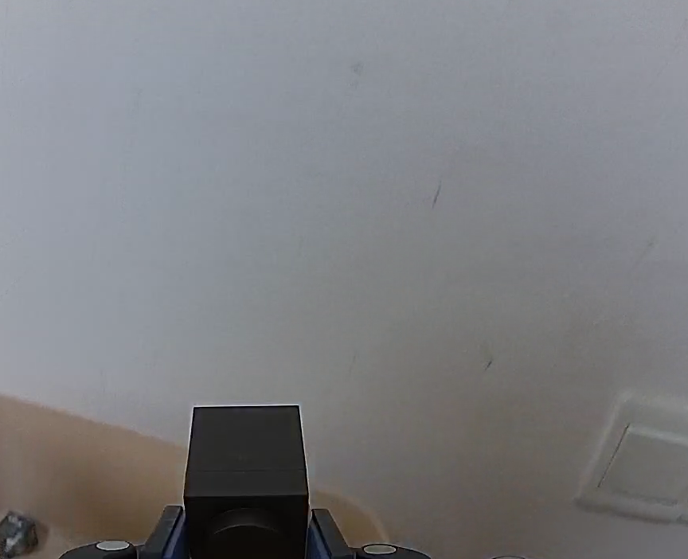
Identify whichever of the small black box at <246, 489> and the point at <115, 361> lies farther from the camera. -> The point at <115, 361>.
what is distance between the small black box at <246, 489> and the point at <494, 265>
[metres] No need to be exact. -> 0.24 m.
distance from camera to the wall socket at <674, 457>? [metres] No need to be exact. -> 0.35 m.
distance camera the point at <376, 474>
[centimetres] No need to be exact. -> 37 cm.
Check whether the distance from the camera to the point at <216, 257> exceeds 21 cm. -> Yep.
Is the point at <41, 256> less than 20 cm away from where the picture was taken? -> Nope.
